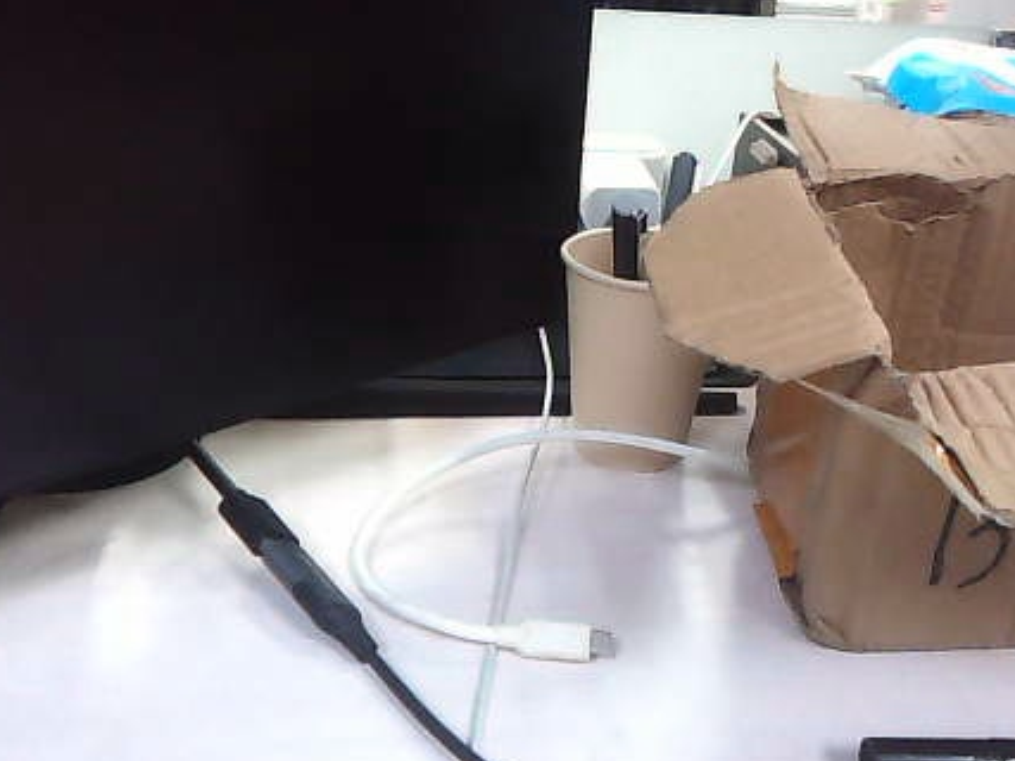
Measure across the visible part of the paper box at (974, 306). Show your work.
Real size ≈ 19.3 cm
Edges: (974, 120), (974, 645)
Size in the image = 645 - 120 = 525 px
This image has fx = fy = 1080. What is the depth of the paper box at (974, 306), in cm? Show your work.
Distance from the camera = focal length * real size / size in the image = 1080 * 19.3 / 525 = 39.7 cm
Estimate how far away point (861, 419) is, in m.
0.330
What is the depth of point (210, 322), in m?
0.372
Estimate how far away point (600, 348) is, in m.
0.455
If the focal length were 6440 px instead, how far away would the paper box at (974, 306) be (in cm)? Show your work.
Distance from the camera = focal length * real size / size in the image = 6440 * 19.3 / 525 = 236.7 cm
